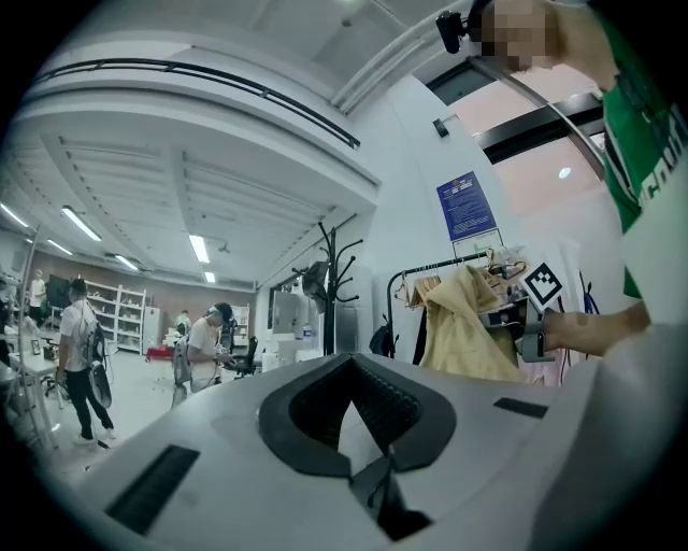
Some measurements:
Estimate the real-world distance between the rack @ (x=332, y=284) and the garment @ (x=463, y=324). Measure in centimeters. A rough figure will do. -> ~61 centimetres
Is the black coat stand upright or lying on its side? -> The black coat stand is upright.
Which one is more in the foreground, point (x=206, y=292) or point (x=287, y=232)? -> point (x=287, y=232)
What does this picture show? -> A fisheye view from a gripper shows a white workshop-like room with a clothes rack, a coat stand, shelves, a person in green close by and several other people in the background.
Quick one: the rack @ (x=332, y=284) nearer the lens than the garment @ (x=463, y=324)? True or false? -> false
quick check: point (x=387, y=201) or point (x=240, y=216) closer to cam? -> point (x=387, y=201)
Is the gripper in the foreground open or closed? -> Mostly closed, tips together
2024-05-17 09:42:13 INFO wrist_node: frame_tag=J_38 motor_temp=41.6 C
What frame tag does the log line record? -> The log line records the frame tag J_38.
